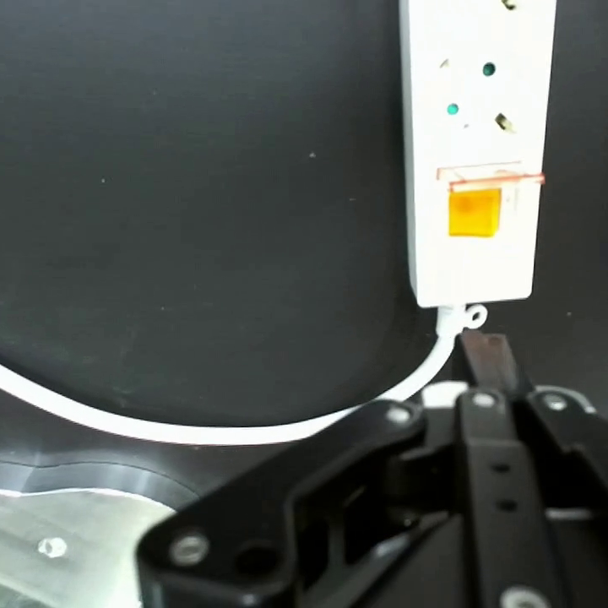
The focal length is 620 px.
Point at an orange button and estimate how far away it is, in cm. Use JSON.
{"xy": [476, 203], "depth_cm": 24.1}
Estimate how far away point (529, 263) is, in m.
0.255
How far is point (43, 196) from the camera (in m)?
0.268
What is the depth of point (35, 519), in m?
0.343
